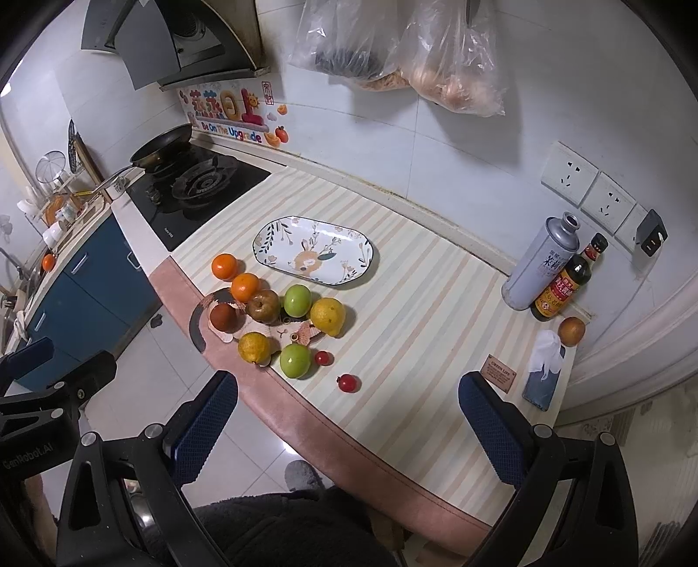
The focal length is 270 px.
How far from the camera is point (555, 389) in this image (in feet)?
1.36

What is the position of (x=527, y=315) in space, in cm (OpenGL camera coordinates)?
(40.4, -4.4, -50.6)

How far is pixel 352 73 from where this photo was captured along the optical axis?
34.3 centimetres

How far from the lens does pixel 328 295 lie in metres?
0.55

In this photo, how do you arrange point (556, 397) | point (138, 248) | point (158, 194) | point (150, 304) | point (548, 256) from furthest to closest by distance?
point (150, 304)
point (158, 194)
point (138, 248)
point (556, 397)
point (548, 256)

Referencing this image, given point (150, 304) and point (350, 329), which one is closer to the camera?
point (350, 329)

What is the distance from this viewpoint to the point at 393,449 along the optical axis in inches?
15.47

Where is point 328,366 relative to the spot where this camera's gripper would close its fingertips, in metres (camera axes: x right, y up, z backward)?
(-0.034, -0.090, -0.346)

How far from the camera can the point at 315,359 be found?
1.539ft

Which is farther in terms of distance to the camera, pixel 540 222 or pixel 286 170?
pixel 286 170

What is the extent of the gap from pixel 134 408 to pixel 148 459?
67.69 inches

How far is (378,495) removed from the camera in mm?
352

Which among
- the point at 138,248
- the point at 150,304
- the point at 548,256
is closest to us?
the point at 548,256

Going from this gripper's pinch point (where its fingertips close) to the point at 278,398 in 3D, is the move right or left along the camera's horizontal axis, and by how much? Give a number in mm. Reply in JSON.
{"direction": "left", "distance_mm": 122}

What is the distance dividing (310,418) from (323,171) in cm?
65.4

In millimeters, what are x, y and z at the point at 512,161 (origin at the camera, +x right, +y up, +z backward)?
(301, 246, -376)

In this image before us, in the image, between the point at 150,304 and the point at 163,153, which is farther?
the point at 150,304

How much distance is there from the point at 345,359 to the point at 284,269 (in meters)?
0.23

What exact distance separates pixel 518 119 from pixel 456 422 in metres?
0.54

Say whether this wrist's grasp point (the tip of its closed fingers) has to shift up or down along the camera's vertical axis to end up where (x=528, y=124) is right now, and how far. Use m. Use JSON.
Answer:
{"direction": "up", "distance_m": 0.322}

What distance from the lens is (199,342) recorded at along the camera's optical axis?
0.51 metres

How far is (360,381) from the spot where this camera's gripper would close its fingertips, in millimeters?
349

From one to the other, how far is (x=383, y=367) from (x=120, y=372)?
1742 mm

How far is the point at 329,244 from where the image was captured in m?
0.61

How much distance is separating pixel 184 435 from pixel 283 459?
3.982 ft

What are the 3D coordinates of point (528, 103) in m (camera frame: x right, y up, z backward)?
(0.292, 0.311, -0.271)

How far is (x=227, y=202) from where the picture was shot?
73.1cm
